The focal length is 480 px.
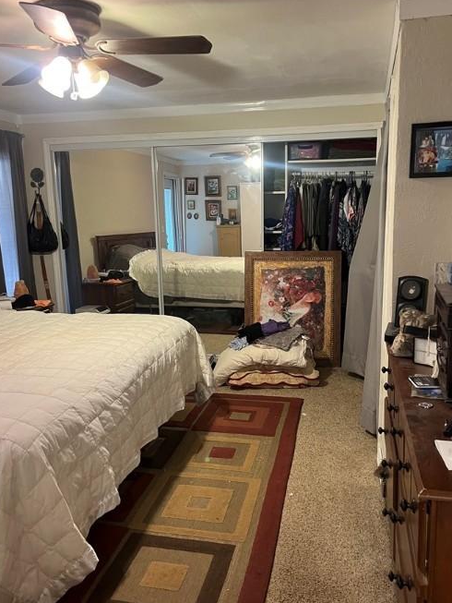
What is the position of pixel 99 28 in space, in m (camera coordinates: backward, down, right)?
(-2.32, -1.30, -0.60)

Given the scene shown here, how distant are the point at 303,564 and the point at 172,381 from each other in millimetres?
1165

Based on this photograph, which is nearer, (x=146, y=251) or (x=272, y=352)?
(x=272, y=352)

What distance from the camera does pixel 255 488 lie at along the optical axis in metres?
2.52

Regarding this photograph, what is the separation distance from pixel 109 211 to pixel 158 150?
2.52 ft

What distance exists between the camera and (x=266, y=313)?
15.0 ft

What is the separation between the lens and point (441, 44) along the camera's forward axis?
2.07 m

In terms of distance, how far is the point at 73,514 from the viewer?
1719 mm

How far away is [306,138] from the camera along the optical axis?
423 cm

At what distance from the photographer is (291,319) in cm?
448

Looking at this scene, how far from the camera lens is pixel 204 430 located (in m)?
3.18

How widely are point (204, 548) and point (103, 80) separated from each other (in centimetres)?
222

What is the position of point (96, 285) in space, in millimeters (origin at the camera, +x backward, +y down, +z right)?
(-4918, -159, -1319)

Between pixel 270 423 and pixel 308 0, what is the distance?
2.45 metres

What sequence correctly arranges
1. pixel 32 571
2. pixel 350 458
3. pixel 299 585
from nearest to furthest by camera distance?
pixel 32 571
pixel 299 585
pixel 350 458

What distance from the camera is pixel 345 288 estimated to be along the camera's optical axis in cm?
450

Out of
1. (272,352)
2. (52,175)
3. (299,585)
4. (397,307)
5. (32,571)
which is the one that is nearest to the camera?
(32,571)

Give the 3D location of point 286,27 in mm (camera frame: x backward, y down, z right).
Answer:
(-2503, -1416, 313)

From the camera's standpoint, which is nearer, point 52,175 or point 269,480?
point 269,480

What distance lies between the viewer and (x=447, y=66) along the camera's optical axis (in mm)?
2076

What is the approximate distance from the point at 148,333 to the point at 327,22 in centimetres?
188

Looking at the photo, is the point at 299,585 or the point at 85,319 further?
the point at 85,319

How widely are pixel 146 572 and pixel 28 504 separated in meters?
0.70
